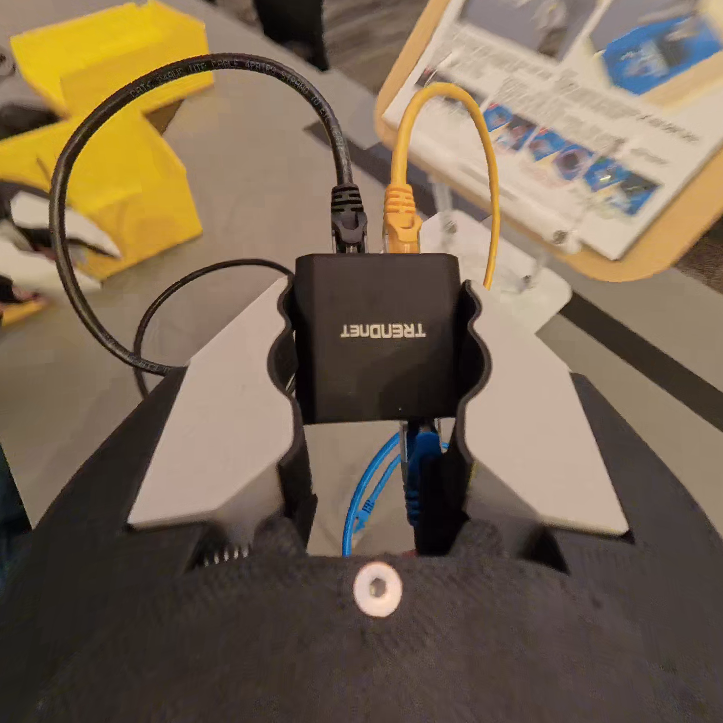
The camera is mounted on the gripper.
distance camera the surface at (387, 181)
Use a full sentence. In camera coordinates, the surface at (387, 181) has a depth of 617 mm.
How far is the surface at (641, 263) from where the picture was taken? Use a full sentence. Relative to the camera, the surface at (641, 263) sits at a depth of 300 mm.
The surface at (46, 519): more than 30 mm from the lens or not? Yep
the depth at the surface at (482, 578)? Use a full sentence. The surface at (482, 578) is at a depth of 54 mm.
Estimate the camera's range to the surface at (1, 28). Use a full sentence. The surface at (1, 28) is at a depth of 941 mm.
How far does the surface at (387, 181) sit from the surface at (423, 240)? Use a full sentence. distance from the surface at (423, 240) to the surface at (387, 181) is roughly 147 mm
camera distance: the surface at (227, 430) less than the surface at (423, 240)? Yep
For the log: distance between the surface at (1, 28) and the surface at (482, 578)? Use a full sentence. The actual distance between the surface at (1, 28) and the surface at (482, 578) is close to 1553 mm.
